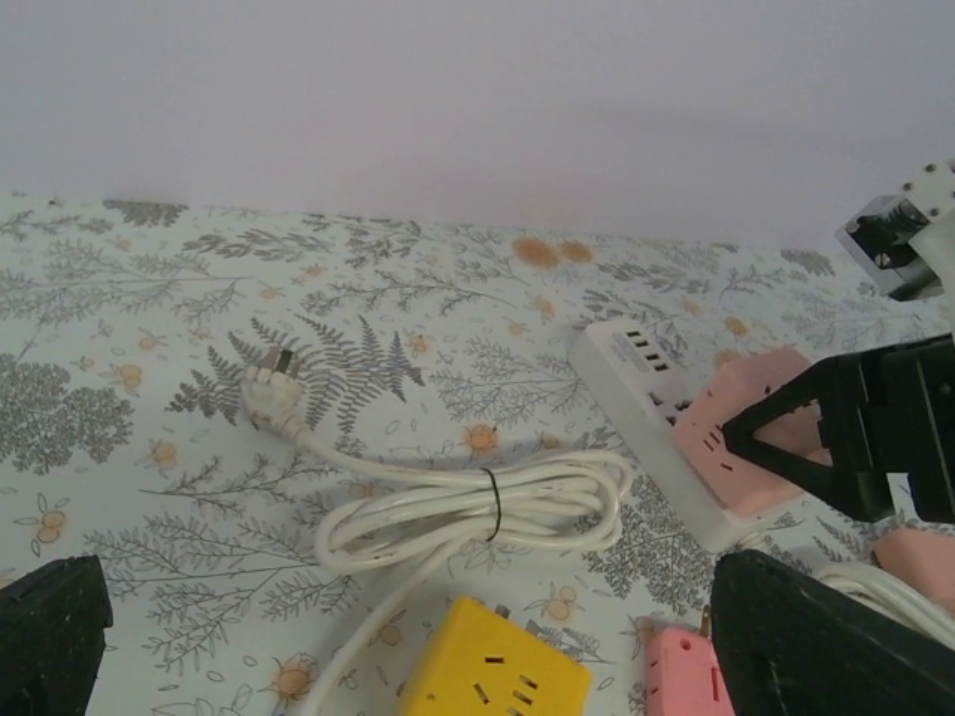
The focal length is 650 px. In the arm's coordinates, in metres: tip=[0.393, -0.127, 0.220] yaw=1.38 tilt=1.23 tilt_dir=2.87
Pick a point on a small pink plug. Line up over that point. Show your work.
Small pink plug: at (922, 558)
Spot straight below the gripper: below the image
Gap right in the image ~ 0.345 m
Gap up in the image ~ 0.136 m
Image right, in the arm's axes = (cos(yaw), sin(yaw)) = (cos(1.38), sin(1.38)) = (0.190, 0.982)
Image up, in the arm's axes = (-sin(yaw), cos(yaw)) = (-0.982, 0.190)
Move = gap right * image right + gap up * image up = 0.345 * (0.190, 0.982) + 0.136 * (-0.982, 0.190) = (-0.068, 0.365) m
Target = tip + move = (0.393, -0.127) + (-0.068, 0.365) = (0.325, 0.238) m
Length of the move = sqrt((-0.068)**2 + 0.365**2) = 0.371 m
Lined up before the move (within 0.02 m)? 0.371 >= 0.02, so no
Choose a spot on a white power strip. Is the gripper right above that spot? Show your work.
White power strip: at (633, 381)
Spot straight below the gripper: below the image
Gap right in the image ~ 0.191 m
Gap up in the image ~ 0.239 m
Image right, in the arm's axes = (cos(yaw), sin(yaw)) = (cos(1.38), sin(1.38)) = (0.190, 0.982)
Image up, in the arm's axes = (-sin(yaw), cos(yaw)) = (-0.982, 0.190)
Move = gap right * image right + gap up * image up = 0.191 * (0.190, 0.982) + 0.239 * (-0.982, 0.190) = (-0.198, 0.233) m
Target = tip + move = (0.393, -0.127) + (-0.198, 0.233) = (0.195, 0.106) m
Length of the move = sqrt((-0.198)**2 + 0.233**2) = 0.306 m
Lined up (within 0.02 m)? 0.306 >= 0.02, so no
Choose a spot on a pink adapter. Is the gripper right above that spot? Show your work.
Pink adapter: at (746, 488)
Spot straight below the gripper: below the image
Gap right in the image ~ 0.216 m
Gap up in the image ~ 0.145 m
Image right, in the arm's axes = (cos(yaw), sin(yaw)) = (cos(1.38), sin(1.38)) = (0.190, 0.982)
Image up, in the arm's axes = (-sin(yaw), cos(yaw)) = (-0.982, 0.190)
Move = gap right * image right + gap up * image up = 0.216 * (0.190, 0.982) + 0.145 * (-0.982, 0.190) = (-0.101, 0.240) m
Target = tip + move = (0.393, -0.127) + (-0.101, 0.240) = (0.292, 0.113) m
Length of the move = sqrt((-0.101)**2 + 0.240**2) = 0.260 m
Lined up (within 0.02 m)? 0.260 >= 0.02, so no
